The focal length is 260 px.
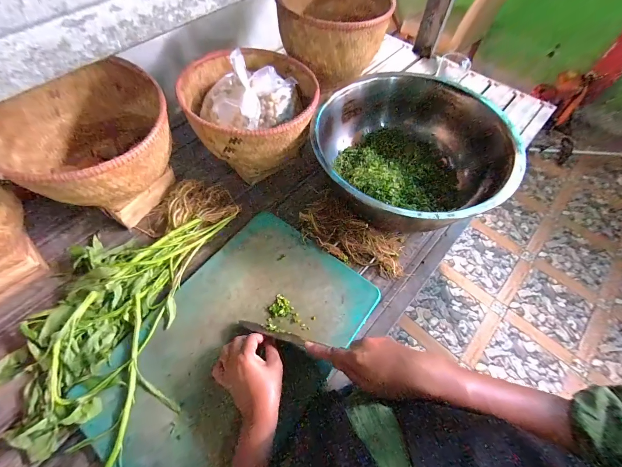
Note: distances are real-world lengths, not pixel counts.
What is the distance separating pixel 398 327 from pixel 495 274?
67.5 cm

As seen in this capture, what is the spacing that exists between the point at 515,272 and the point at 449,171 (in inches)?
52.98

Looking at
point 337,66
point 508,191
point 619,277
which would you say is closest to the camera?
point 508,191

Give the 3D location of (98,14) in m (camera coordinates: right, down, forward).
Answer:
(-0.112, -0.116, 0.138)

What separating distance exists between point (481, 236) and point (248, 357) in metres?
1.661

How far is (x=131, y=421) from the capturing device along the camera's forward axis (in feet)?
1.248

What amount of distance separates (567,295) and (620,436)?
1732 millimetres

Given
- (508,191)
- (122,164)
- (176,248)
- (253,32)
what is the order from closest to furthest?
(122,164)
(508,191)
(176,248)
(253,32)

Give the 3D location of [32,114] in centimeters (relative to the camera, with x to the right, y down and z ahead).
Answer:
(-51.2, -21.8, 48.0)

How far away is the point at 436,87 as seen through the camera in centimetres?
60.0

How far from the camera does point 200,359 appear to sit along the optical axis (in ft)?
1.403

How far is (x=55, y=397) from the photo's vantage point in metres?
0.383

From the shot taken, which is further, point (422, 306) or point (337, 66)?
point (422, 306)

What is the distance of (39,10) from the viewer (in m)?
0.123

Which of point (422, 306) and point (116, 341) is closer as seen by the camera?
point (116, 341)

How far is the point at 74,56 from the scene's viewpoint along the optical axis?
0.140 metres

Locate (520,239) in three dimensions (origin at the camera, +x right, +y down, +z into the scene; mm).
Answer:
(1313, 36, 1637)

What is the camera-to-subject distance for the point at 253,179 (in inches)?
23.91

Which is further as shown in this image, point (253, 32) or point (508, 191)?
point (253, 32)

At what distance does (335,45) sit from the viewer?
544 mm

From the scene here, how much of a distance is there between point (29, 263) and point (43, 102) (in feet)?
0.971

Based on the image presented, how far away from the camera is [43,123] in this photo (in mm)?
498

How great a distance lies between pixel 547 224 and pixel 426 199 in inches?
67.58
